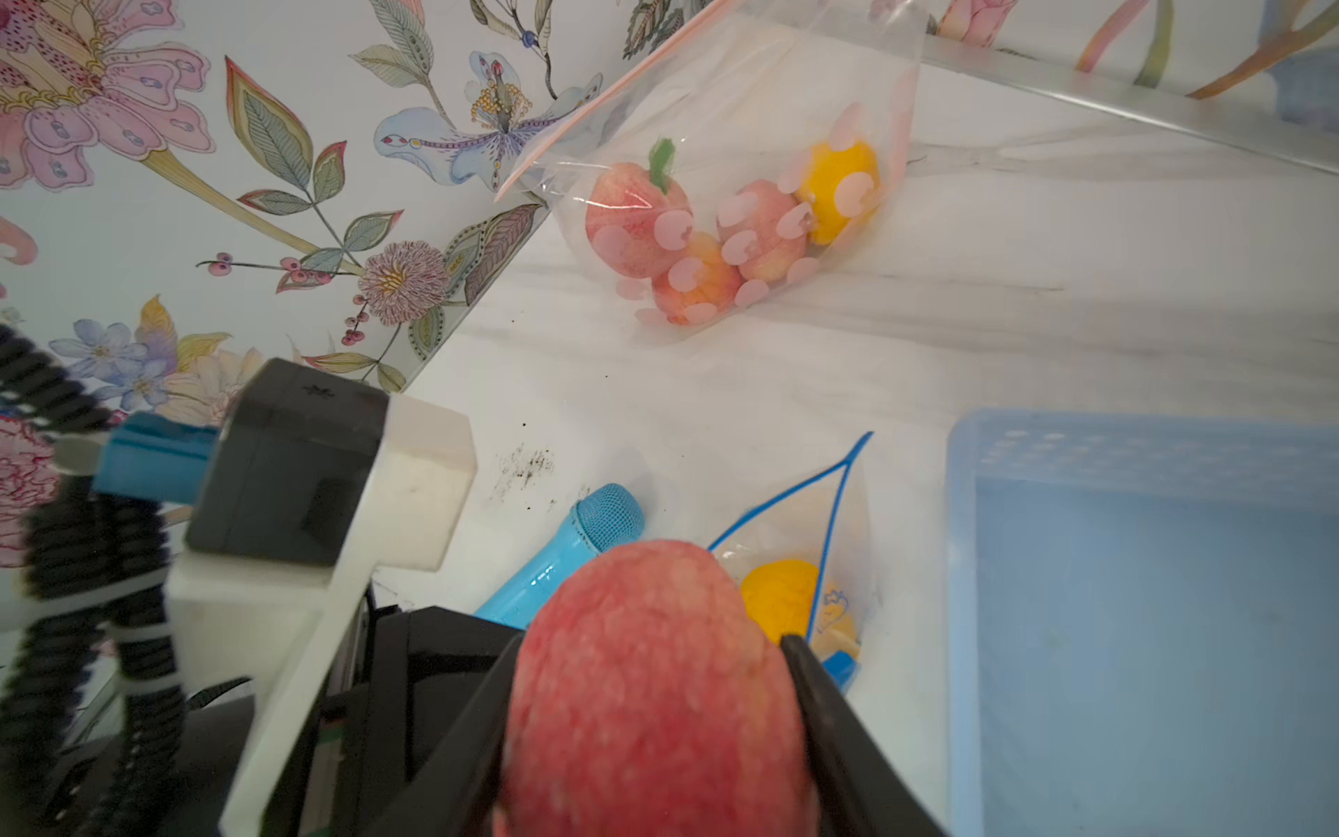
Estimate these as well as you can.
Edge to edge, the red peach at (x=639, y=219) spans 6 centimeters.
